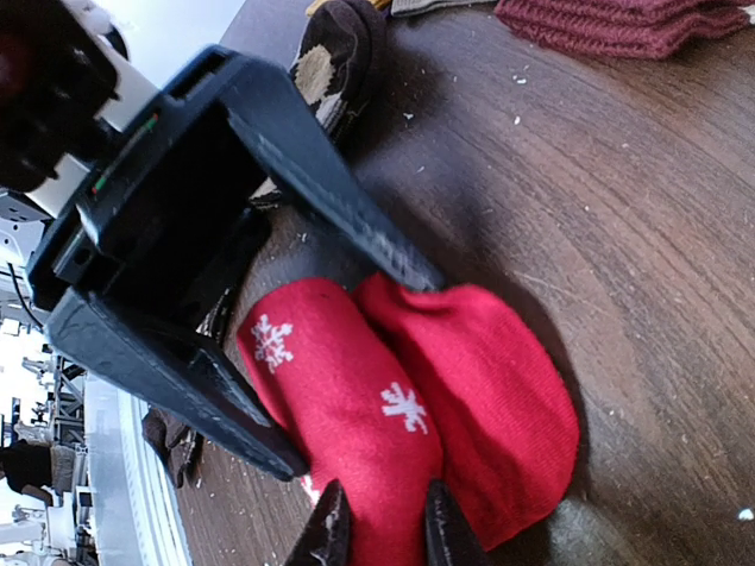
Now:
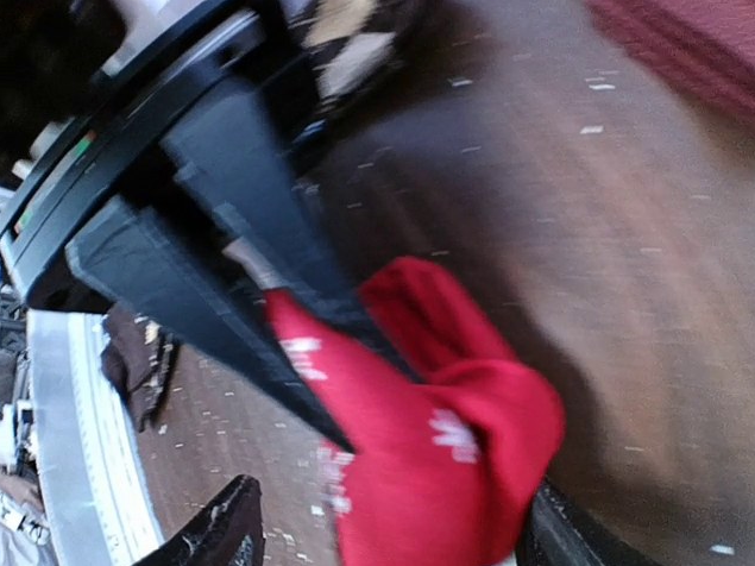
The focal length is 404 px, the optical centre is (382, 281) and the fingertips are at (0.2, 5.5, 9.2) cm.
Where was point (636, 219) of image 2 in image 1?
[571, 184]
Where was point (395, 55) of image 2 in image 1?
[346, 108]
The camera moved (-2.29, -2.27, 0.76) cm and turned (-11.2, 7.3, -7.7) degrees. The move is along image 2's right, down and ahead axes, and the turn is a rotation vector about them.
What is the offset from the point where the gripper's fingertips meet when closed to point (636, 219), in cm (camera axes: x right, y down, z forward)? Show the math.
In image 1: (571, 184)
Lens distortion: too large to triangulate
Depth by eye: about 8.8 cm
Right of the camera: about 6.5 cm
Down from the camera: about -1.6 cm
From the fingertips = (right, down, depth) - fingertips = (6.5, -1.6, 8.8) - (0.2, 5.5, 9.2) = (6.3, -7.1, -0.4) cm
Between the fingers? no
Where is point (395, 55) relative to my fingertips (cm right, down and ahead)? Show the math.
In image 1: (346, 108)
Lens distortion: large, but it has little effect on this depth
With the camera's turn undone = (346, 108) rotated by (11.2, -7.3, 7.7) degrees = (319, -7)
Disparity in x = 319 - 395 = -76 px
Pixels from centre = 319 - 382 = -63 px
Depth = (focal length * move right - pixels from centre * move ahead) / disparity = (404 * (-2.29) - (-63) * 0.76) / (-76) = (-925.16 - (-47.88)) / (-76) = -877.28 / (-76) = 11.5 cm
Right of the camera: about 0.4 cm
Down from the camera: about -7.2 cm
From the fingertips = (right, down, depth) - fingertips = (0.4, -7.2, 11.5) - (0.2, 5.5, 9.2) = (0.2, -12.7, 2.3) cm
Between the fingers? no
